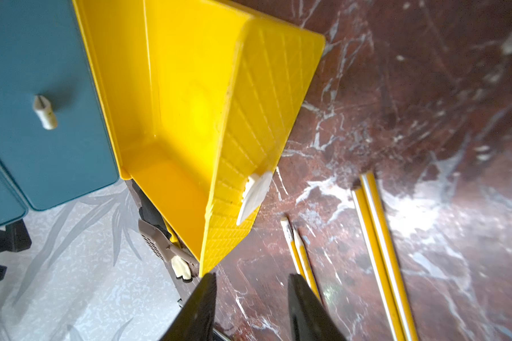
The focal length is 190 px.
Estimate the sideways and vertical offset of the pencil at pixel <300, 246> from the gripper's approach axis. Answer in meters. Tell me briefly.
Go 0.041 m right and 0.041 m down.
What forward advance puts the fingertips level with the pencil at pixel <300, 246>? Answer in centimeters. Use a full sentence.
The forward distance from the fingertips along the tool axis to the pencil at pixel <300, 246> is 6.0 cm.
